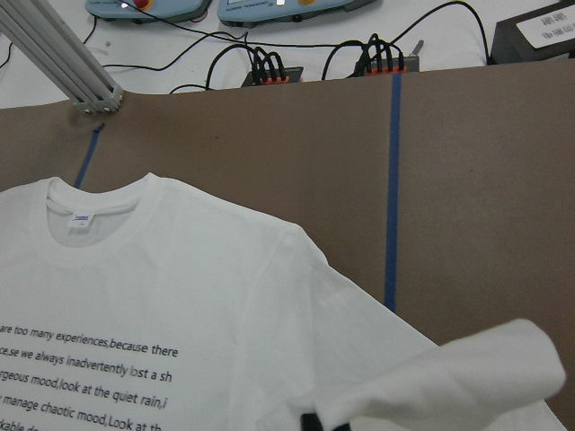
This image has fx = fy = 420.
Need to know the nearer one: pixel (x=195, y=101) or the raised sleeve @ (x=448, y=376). The raised sleeve @ (x=448, y=376), it seems.
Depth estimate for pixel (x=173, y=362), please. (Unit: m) That's 0.394 m.
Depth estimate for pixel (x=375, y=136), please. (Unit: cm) 45.7 cm or so.
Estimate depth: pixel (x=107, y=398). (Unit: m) The camera is 0.395 m from pixel (x=107, y=398).
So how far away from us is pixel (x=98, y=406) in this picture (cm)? Close to 39.4 cm.
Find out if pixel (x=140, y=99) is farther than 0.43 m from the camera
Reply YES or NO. YES
